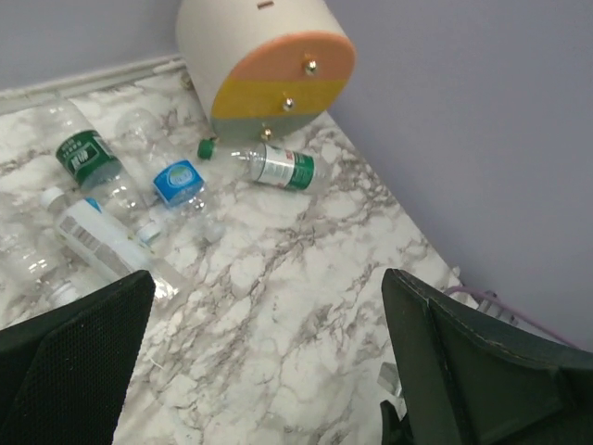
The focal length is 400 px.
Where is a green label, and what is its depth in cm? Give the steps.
Position in the image: (84, 153)
Edges: (65, 168), (104, 141)
Span in pixels = sqrt((104 - 65)**2 + (168 - 141)**2) = 47 px
Real span ~ 6.0 cm
Depth = focal length * real span / span in pixels = 400 * 6.0 / 47 = 51.1 cm
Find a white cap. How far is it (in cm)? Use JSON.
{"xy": [55, 192], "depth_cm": 49.4}
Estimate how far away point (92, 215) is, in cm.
48.4
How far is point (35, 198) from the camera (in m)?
0.52
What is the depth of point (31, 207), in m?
0.52
